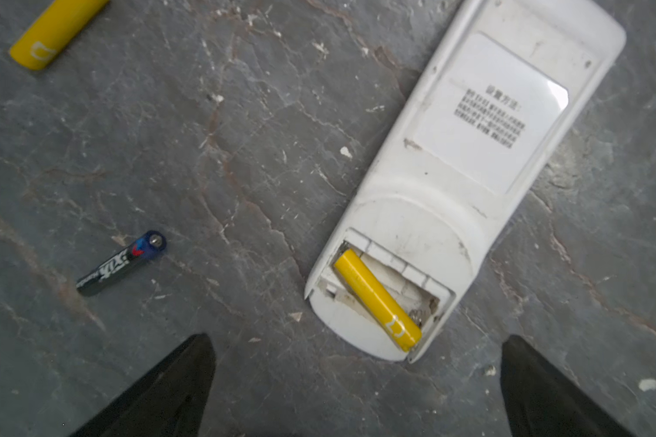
If a tape measure were stretched from the loose yellow battery at column 58, row 22 to the remote, which way would it unroll in the image, left or right?
right
Reading the picture upward from its lower edge, which comes last, the remote or the loose yellow battery at column 58, row 22?
the loose yellow battery
Pulling the remote to centre it in the picture: is the trailing edge its left or right side?
right
If I tell a helper to swap the inner yellow battery at column 376, row 299 with the loose yellow battery at column 58, row 22, in which direction would they carry the inner yellow battery at column 376, row 299 across the image, right or left?
left
A stop to keep the black battery at column 121, row 263 from being dragged toward the gripper should go on which side of the black battery at column 121, row 263, left or right, in the camera's view?
right
If you crop this photo from the bottom edge upward, is the loose yellow battery at column 58, row 22 the last of the two to be cut away, compared with the remote?
yes
